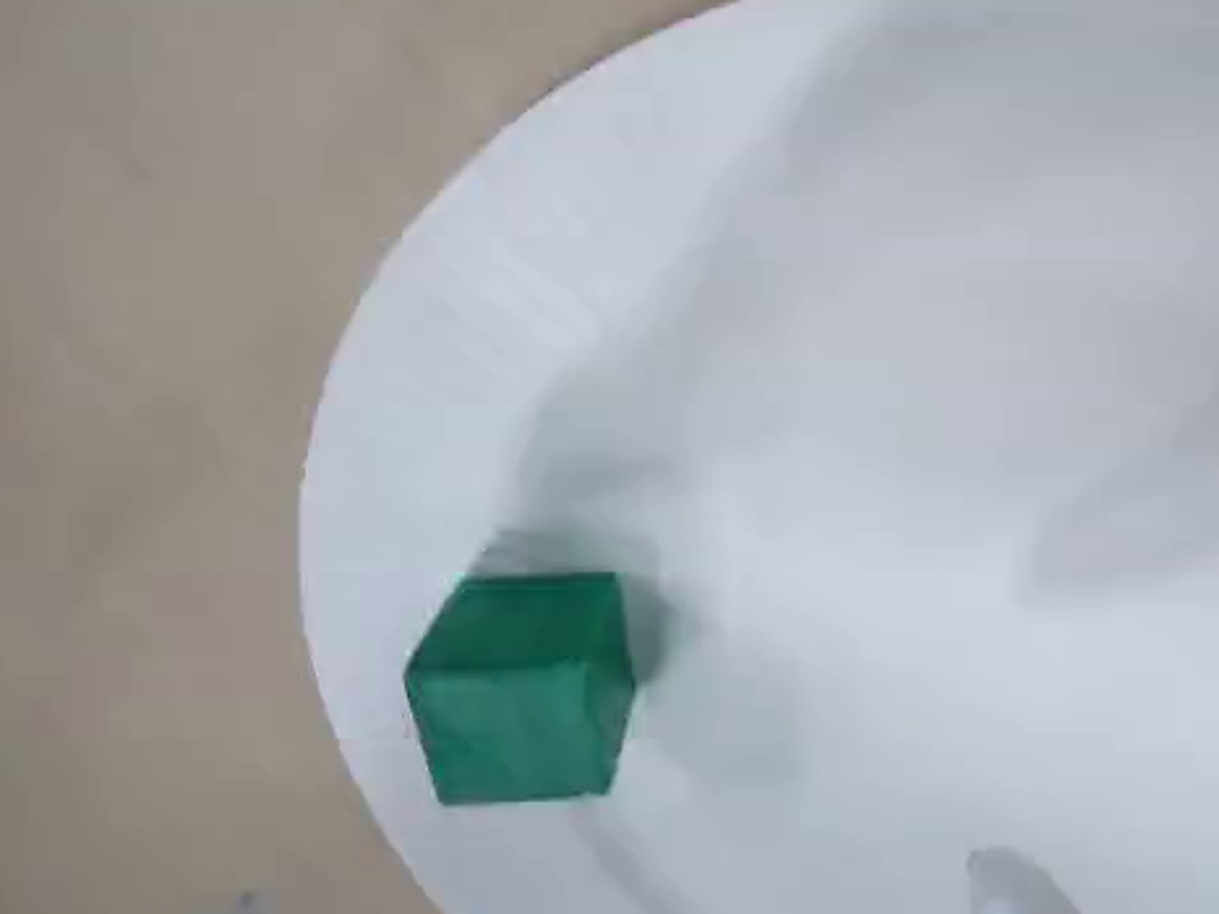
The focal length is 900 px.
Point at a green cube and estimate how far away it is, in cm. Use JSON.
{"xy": [520, 688], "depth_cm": 9.5}
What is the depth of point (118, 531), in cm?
12.6
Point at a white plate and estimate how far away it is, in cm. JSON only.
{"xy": [1084, 382], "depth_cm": 8.9}
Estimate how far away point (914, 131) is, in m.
0.078
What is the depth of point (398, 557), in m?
0.110
